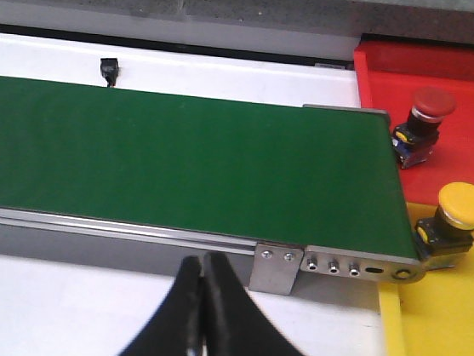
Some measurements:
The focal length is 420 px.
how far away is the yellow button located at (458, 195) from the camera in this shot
I'd estimate 30.8 cm.
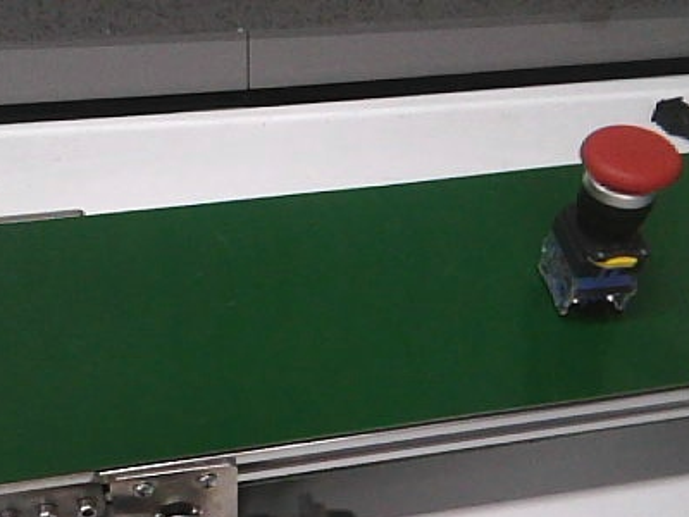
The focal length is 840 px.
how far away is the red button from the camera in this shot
I'd estimate 32.1 cm.
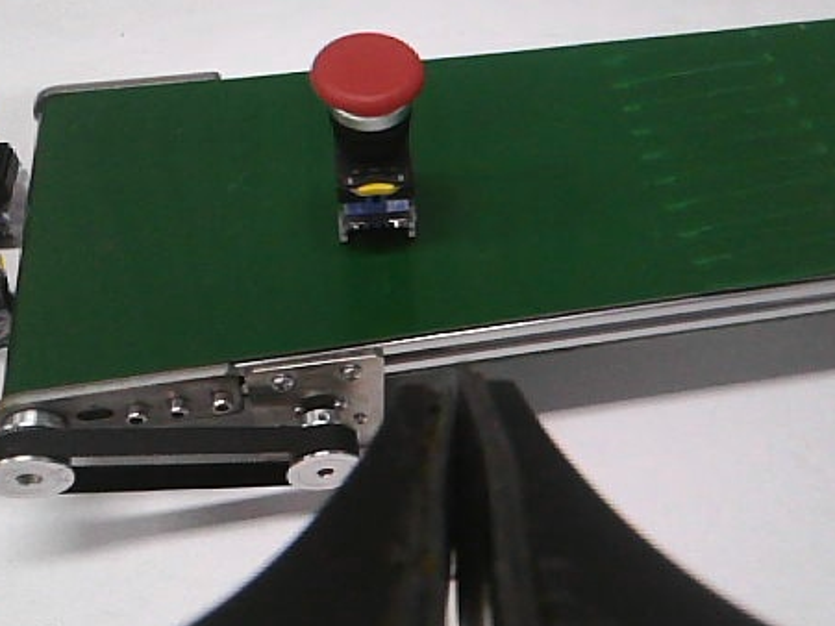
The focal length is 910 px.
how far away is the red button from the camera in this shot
I'd estimate 30.1 cm.
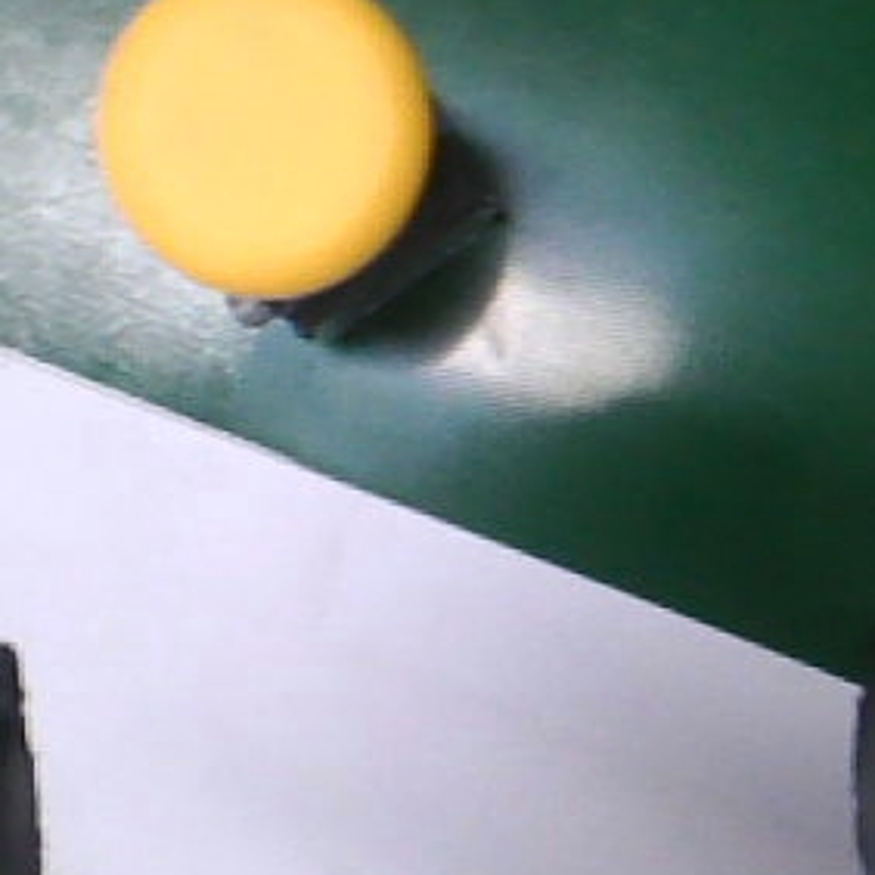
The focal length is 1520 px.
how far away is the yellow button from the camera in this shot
I'd estimate 17.5 cm.
